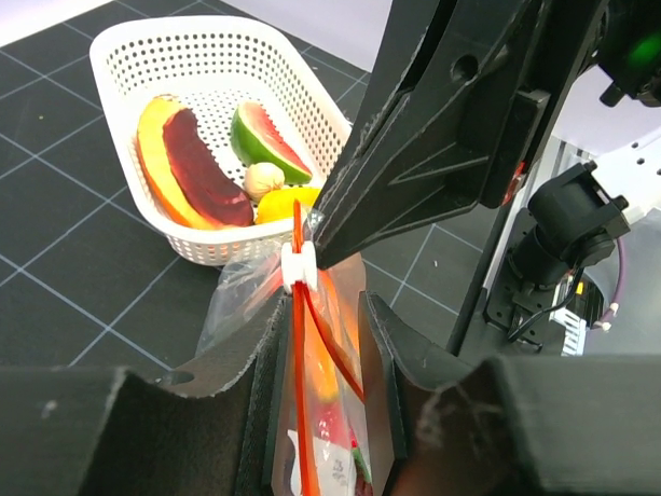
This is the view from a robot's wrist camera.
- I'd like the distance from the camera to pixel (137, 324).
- 0.394m
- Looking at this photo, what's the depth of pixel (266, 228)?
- 0.382m
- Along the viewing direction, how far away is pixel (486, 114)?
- 0.156m
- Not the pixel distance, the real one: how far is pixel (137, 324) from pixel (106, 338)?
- 0.028m
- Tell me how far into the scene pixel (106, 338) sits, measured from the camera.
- 0.381m
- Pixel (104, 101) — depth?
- 0.432m
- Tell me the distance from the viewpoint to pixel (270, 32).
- 0.566m
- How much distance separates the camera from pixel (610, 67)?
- 0.217m
